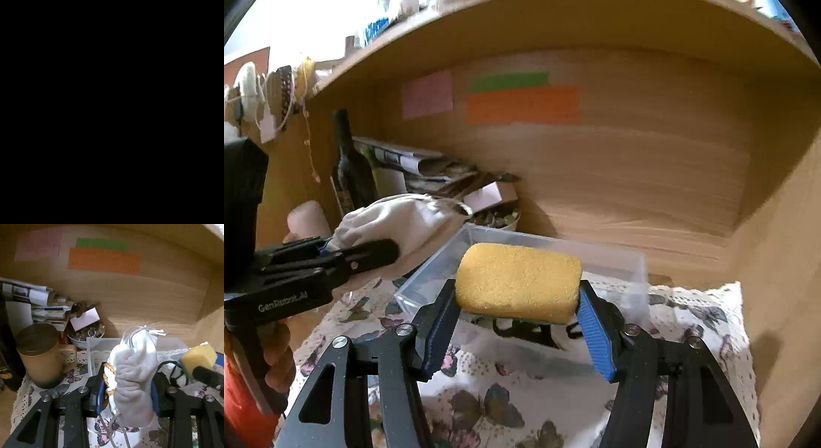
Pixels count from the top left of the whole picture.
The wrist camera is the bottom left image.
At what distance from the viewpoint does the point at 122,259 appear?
303 millimetres

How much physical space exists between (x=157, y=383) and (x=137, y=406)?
0.076ft

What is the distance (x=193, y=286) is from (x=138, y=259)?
242 mm

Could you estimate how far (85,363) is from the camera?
0.308m

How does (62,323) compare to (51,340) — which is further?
(62,323)

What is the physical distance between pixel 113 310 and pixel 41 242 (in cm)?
31.0

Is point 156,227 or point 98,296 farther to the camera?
point 98,296

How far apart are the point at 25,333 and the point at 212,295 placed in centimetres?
60.3

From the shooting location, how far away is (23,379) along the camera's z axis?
0.206 m

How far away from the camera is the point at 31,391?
0.214 meters

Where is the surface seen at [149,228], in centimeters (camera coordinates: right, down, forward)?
(7.6, -24.8, 20.2)

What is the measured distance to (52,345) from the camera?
0.651 ft

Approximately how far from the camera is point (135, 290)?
36.3 centimetres

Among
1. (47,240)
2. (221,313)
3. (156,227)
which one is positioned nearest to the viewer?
(156,227)

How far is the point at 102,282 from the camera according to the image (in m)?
0.336

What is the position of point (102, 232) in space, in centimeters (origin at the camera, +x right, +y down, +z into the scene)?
(-3.6, -27.0, 25.0)

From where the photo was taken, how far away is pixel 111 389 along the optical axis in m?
0.087
